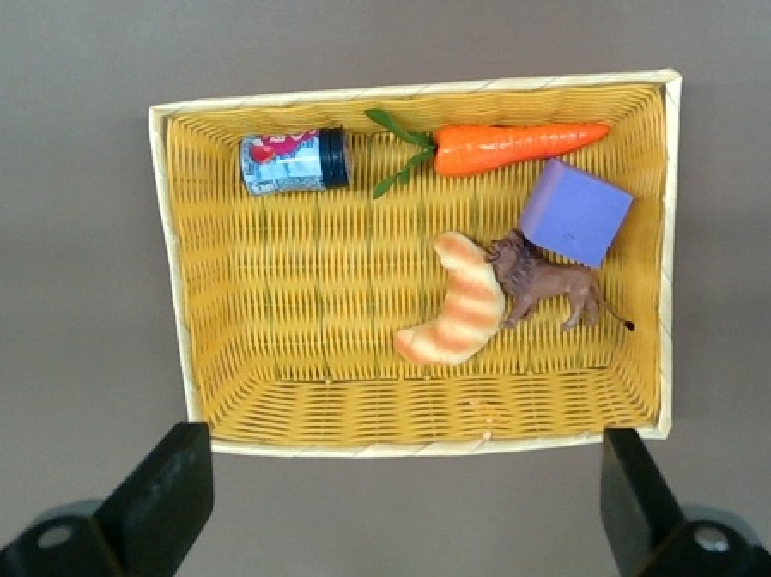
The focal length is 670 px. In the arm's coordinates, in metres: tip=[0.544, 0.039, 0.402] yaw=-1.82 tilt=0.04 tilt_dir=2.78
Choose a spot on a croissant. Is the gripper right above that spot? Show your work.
Croissant: at (474, 304)
Where the gripper would land: (442, 197)
Gap right in the picture ~ 0.025 m
Gap up in the picture ~ -0.083 m
Picture right, in the arm's axes = (cos(yaw), sin(yaw)) = (cos(-1.82), sin(-1.82)) = (-0.247, -0.969)
Picture up, in the arm's axes = (-sin(yaw), cos(yaw)) = (0.969, -0.247)
Move = gap right * picture right + gap up * picture up = 0.025 * (-0.247, -0.969) + (-0.083) * (0.969, -0.247) = (-0.087, -0.004) m
Target = tip + move = (0.544, 0.039) + (-0.087, -0.004) = (0.457, 0.035) m
Distance to move = sqrt((-0.087)**2 + (-0.004)**2) = 0.087 m
Lined up (within 0.02 m)? 0.087 >= 0.02, so no
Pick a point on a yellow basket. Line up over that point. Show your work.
Yellow basket: at (294, 284)
Where the gripper would land: (442, 197)
Gap right in the picture ~ -0.128 m
Gap up in the picture ~ -0.074 m
Picture right, in the arm's axes = (cos(yaw), sin(yaw)) = (cos(-1.82), sin(-1.82)) = (-0.247, -0.969)
Picture up, in the arm's axes = (-sin(yaw), cos(yaw)) = (0.969, -0.247)
Move = gap right * picture right + gap up * picture up = -0.128 * (-0.247, -0.969) + (-0.074) * (0.969, -0.247) = (-0.040, 0.142) m
Target = tip + move = (0.544, 0.039) + (-0.040, 0.142) = (0.504, 0.181) m
Distance to move = sqrt((-0.040)**2 + 0.142**2) = 0.148 m
Lined up to begin with (within 0.02 m)? 0.148 >= 0.02, so no
